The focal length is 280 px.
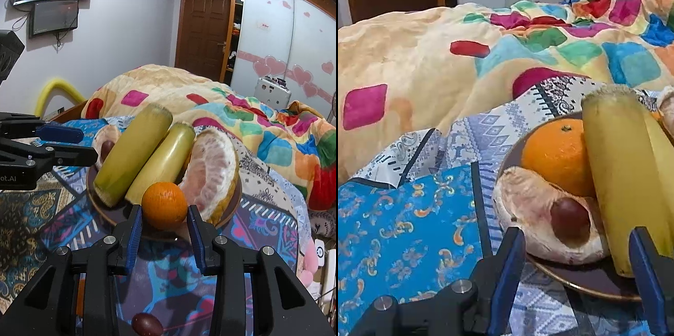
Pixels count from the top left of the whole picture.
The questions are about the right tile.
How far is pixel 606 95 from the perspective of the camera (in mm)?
141

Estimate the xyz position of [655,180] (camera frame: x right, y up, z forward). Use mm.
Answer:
(77, -7, 129)

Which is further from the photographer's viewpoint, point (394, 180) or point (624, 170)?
point (394, 180)

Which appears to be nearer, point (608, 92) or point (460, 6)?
point (608, 92)

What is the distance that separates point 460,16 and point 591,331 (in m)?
0.796

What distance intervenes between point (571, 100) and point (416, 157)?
0.222m

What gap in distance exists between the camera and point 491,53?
1.479 ft

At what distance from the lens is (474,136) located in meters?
0.368

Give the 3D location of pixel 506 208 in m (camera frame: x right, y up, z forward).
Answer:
(0.000, -0.022, 0.150)

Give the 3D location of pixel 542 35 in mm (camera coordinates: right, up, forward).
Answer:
(71, 304, 581)

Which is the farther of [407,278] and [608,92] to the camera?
[407,278]

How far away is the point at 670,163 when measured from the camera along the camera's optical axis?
0.489ft

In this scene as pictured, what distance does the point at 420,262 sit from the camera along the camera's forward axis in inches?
7.36

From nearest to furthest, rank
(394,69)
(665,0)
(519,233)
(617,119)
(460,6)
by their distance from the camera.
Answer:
(519,233) < (617,119) < (394,69) < (665,0) < (460,6)

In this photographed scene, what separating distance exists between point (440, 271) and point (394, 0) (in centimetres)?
256.7

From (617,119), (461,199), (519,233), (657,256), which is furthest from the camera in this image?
(461,199)

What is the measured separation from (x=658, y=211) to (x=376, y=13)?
2.698m

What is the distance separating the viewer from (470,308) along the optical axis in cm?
7.3

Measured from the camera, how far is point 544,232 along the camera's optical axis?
14.8 cm

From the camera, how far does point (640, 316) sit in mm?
133

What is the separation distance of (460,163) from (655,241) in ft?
0.915

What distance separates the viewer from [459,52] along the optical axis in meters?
0.491
